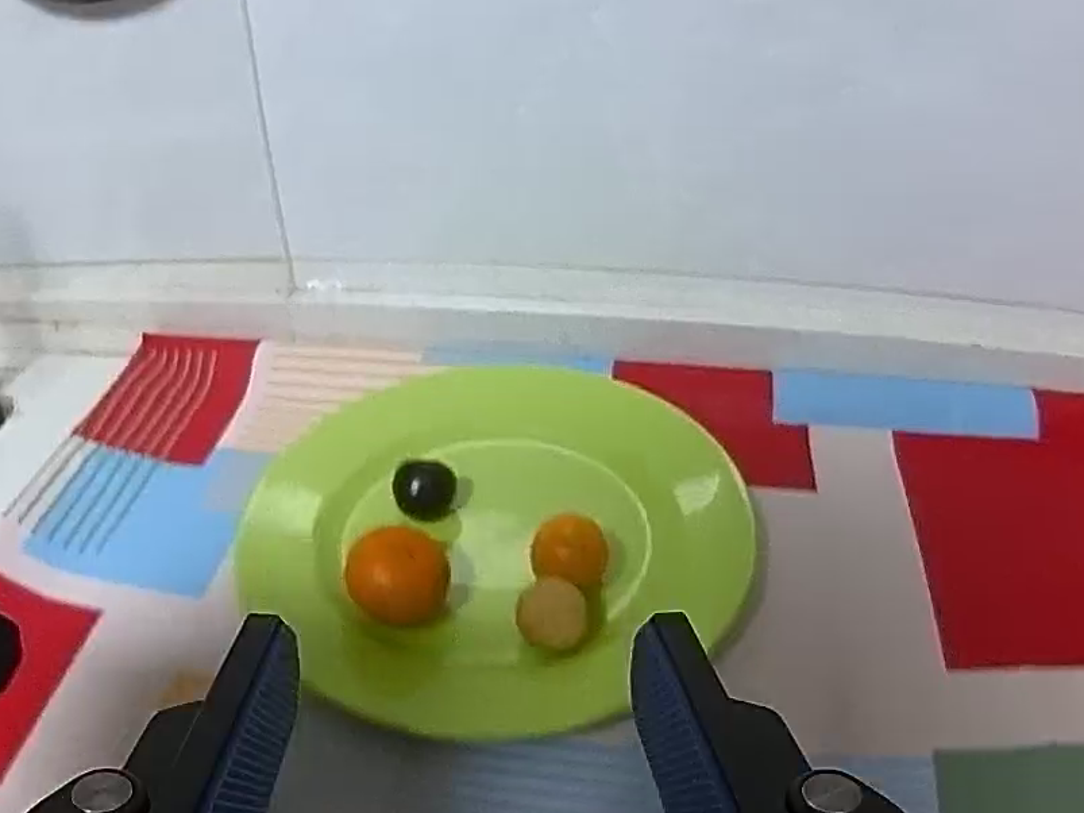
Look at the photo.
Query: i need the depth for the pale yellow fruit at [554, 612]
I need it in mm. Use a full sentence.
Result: The distance from the camera to the pale yellow fruit at [554, 612] is 293 mm.
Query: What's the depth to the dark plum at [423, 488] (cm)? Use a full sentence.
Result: The camera sees the dark plum at [423, 488] at a depth of 35.7 cm.
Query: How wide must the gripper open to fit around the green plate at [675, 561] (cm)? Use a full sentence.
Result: In reality, the green plate at [675, 561] is 21.6 cm wide.
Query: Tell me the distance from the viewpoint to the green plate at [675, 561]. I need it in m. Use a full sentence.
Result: The camera is separated from the green plate at [675, 561] by 0.326 m.
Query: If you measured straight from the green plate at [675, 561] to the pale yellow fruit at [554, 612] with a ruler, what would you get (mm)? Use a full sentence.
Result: The estimated distance from the pale yellow fruit at [554, 612] to the green plate at [675, 561] is 64 mm.
